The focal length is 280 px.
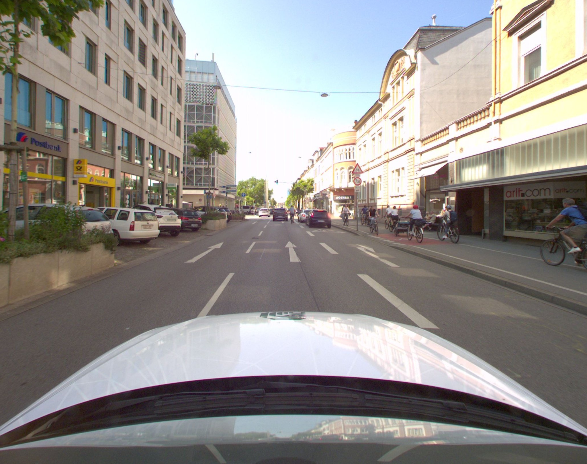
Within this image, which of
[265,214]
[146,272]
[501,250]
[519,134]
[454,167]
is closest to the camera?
[146,272]

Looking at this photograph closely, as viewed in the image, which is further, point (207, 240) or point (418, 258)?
point (207, 240)

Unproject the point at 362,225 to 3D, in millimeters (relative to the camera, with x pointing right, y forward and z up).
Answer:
(5970, 24753, 625)

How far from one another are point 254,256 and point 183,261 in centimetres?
215

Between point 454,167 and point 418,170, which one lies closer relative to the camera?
point 454,167

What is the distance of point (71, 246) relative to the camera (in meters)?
5.65

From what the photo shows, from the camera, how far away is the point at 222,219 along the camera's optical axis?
2167cm

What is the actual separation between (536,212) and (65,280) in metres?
16.7

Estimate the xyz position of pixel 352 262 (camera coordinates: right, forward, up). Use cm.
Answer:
(170, 832, -84)

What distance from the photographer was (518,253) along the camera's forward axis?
9.93 m

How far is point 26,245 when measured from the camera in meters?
4.80

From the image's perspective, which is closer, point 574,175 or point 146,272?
point 146,272

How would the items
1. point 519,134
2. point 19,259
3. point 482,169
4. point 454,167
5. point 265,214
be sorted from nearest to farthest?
point 19,259, point 519,134, point 482,169, point 454,167, point 265,214

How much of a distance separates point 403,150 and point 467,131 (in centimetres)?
791

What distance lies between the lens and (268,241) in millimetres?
13117

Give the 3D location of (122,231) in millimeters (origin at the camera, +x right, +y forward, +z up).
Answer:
(-6386, 10028, 32)

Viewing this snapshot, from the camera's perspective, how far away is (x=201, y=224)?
1741cm

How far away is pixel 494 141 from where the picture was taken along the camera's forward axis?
13.2 m

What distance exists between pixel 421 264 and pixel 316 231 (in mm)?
10366

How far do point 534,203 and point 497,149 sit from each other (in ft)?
9.33

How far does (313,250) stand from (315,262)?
2264 millimetres

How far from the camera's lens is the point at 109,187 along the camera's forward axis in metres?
20.9

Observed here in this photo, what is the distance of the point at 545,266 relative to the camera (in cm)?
775
